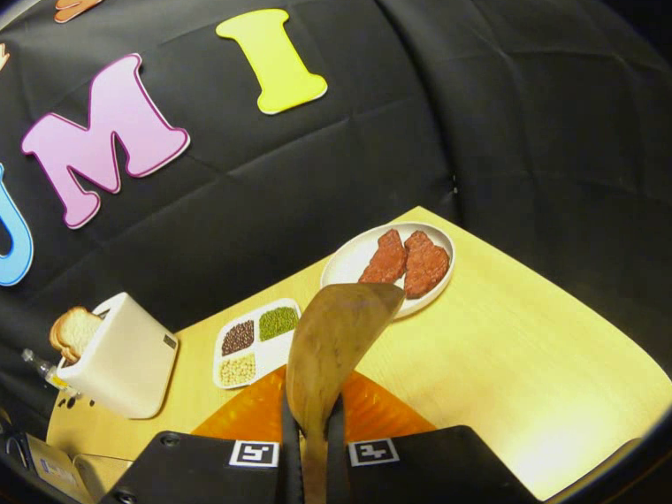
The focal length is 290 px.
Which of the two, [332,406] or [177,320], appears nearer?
[332,406]

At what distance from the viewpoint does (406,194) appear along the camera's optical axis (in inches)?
28.95

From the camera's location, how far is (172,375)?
1.336ft

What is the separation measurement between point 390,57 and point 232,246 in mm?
674

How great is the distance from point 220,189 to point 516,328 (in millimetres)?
581

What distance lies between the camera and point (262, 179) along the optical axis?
0.573m

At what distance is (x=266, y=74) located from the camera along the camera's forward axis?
1.576ft

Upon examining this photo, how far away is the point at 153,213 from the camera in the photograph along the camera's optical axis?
0.503 metres

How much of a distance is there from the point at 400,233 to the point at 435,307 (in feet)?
0.567

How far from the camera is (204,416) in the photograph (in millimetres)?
308

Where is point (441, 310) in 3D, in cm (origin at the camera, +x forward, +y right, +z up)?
(32.9, 13.2, -8.3)

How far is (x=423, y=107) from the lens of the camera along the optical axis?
0.652 m

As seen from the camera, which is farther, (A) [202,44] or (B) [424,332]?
(A) [202,44]

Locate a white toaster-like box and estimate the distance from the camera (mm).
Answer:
[122,359], 316 mm

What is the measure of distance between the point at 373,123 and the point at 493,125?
1.023 feet

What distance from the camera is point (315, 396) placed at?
92 millimetres

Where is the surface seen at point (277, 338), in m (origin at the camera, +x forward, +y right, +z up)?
(0.391, -0.083, -0.144)

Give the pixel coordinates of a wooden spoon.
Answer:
(332, 340)

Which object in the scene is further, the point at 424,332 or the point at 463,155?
the point at 463,155
